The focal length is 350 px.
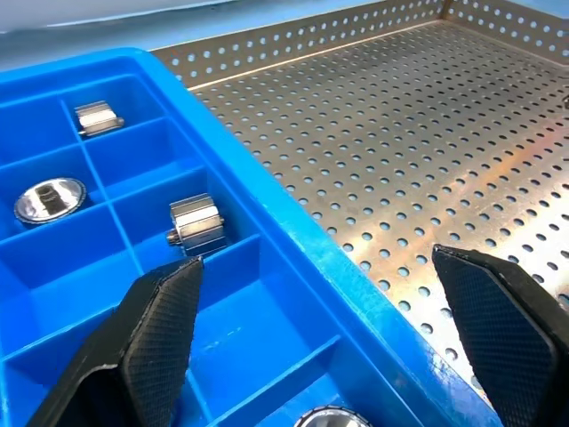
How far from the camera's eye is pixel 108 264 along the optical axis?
19.6 cm

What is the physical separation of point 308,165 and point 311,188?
0.029 metres

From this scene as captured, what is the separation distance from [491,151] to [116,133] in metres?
0.313

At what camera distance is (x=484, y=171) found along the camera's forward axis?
304 millimetres

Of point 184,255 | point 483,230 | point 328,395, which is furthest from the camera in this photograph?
point 483,230

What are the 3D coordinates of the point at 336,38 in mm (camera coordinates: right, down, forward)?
(67, -225, 442)

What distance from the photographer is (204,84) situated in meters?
0.384

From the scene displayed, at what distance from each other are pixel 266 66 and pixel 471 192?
0.267m

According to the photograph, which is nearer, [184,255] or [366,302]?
[366,302]

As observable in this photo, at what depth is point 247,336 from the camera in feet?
0.583

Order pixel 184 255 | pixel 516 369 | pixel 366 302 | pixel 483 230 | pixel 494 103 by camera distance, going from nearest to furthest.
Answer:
pixel 516 369, pixel 366 302, pixel 184 255, pixel 483 230, pixel 494 103

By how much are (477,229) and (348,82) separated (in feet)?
0.714

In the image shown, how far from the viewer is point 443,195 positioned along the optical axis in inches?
11.15

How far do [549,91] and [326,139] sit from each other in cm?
27.9

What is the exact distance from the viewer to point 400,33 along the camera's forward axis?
0.474m

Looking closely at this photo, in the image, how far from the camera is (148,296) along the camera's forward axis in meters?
0.074

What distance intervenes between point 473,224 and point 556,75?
0.293m

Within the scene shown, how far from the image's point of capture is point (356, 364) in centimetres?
12.6

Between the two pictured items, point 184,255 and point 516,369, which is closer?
point 516,369

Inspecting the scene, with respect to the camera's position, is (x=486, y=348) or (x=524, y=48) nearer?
(x=486, y=348)

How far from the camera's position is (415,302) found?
0.221 metres

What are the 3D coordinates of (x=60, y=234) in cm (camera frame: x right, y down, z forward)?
(-10.9, 0.9, 16.9)

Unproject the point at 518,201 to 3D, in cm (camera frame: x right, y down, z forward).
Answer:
(19.1, -1.2, 28.2)
